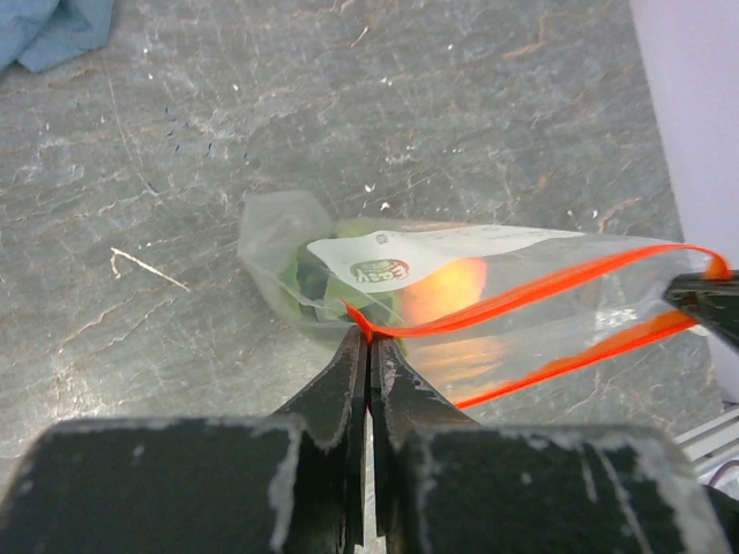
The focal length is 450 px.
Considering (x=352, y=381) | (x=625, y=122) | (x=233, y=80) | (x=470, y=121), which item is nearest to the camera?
(x=352, y=381)

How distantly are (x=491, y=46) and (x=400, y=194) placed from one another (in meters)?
0.252

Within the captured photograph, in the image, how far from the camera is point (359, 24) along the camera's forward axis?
0.493 m

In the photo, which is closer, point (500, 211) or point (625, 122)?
point (500, 211)

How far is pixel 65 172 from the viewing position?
358 millimetres

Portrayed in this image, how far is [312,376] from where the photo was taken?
419mm

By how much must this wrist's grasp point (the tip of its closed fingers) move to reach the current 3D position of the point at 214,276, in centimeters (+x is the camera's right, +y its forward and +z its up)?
(-14.0, 24.6, 1.9)

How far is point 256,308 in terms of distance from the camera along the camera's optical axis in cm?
40.6

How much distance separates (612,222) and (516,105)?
210mm

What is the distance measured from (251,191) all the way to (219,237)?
0.174ft

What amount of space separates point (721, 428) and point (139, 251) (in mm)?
796

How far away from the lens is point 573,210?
1.937 ft

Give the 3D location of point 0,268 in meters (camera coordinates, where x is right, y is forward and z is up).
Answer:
(-0.281, 0.333, 0.006)

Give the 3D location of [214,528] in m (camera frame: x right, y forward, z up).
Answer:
(-0.011, 0.029, -0.017)

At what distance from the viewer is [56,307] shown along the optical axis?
344 millimetres

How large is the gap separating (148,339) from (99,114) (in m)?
0.193

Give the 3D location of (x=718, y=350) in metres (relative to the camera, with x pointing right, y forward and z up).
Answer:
(0.517, 0.673, -0.112)

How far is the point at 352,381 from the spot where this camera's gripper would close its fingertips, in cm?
5.3

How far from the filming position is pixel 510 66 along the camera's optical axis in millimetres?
579

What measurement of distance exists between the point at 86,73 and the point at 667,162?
789mm

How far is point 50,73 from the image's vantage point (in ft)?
1.192

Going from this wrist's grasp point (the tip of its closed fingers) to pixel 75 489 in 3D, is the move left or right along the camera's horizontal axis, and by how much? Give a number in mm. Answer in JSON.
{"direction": "left", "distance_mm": 18}

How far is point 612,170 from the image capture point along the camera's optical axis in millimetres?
634

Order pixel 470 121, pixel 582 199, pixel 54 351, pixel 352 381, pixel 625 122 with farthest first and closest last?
pixel 625 122 → pixel 582 199 → pixel 470 121 → pixel 54 351 → pixel 352 381

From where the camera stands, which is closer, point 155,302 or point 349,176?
point 155,302

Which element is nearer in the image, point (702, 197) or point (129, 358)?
point (129, 358)

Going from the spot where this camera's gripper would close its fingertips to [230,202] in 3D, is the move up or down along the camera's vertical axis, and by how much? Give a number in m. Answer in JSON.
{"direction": "up", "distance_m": 0.086}
